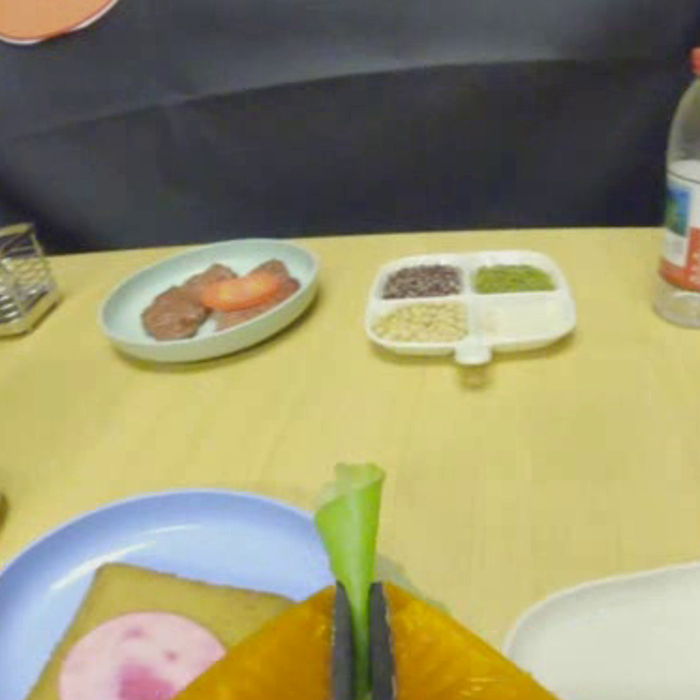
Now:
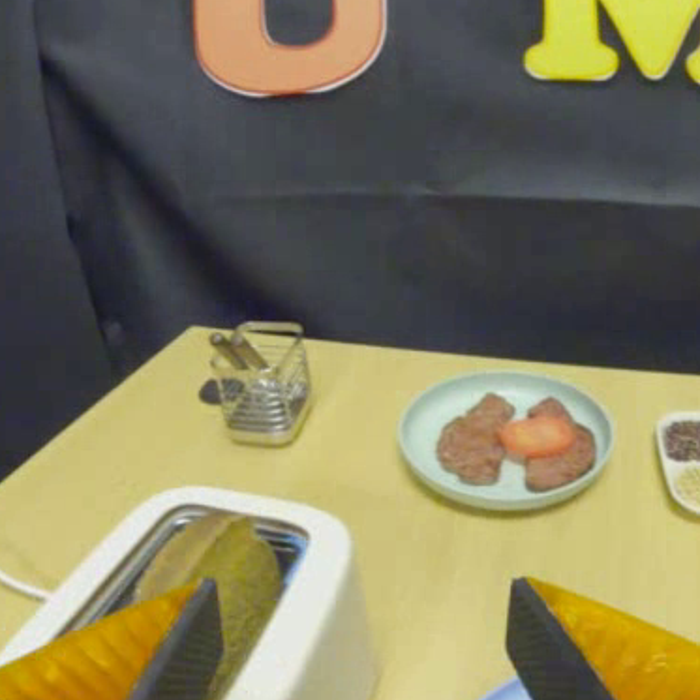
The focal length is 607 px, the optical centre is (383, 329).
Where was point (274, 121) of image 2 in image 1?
[49, 61]
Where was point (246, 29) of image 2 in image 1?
out of view
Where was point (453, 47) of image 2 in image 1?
out of view
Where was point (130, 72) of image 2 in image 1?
out of view
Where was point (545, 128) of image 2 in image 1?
[285, 19]
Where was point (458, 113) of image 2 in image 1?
[197, 20]
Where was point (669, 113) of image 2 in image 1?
out of view
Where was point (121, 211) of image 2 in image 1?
out of view
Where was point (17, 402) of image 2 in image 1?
out of view
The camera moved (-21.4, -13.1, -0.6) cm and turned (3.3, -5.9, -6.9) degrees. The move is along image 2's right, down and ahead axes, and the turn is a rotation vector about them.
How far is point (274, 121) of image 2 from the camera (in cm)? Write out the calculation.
Same point in image 1: (49, 61)
Lens distortion: too large to triangulate
Estimated depth ~ 77.3 cm
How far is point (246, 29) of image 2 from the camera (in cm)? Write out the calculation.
Same point in image 1: out of view, so can't triangulate
Estimated depth ~ 72.3 cm
